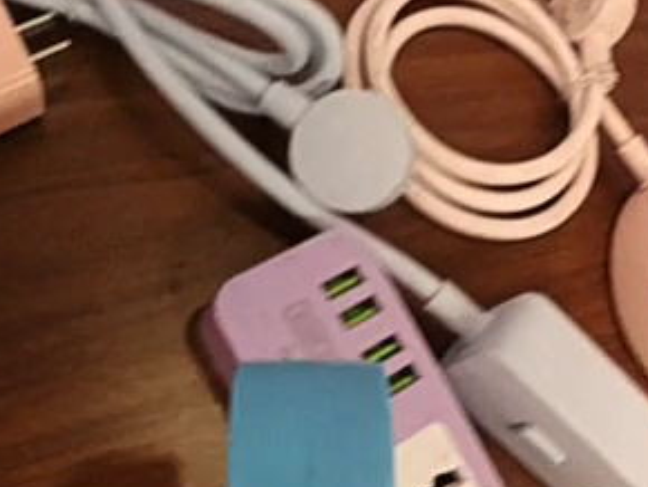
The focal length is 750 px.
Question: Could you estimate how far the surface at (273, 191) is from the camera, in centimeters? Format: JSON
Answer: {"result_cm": 22.0}

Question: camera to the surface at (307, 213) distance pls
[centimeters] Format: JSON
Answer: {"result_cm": 22.1}

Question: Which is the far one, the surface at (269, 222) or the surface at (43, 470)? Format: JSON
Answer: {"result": "surface at (269, 222)"}

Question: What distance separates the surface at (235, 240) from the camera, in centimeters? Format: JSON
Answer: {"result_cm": 23.5}

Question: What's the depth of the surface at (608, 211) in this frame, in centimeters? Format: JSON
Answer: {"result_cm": 28.2}

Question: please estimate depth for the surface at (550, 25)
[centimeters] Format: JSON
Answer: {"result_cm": 27.8}

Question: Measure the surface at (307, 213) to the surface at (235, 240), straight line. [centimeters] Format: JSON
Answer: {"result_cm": 2.8}

